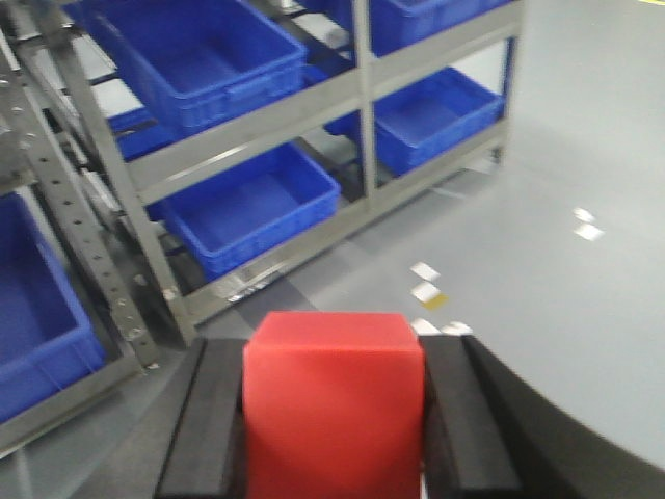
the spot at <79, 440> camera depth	1.26 metres.
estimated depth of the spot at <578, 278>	1.42 metres.
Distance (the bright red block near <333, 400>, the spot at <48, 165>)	1.01 metres.
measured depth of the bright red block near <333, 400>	0.09 metres.
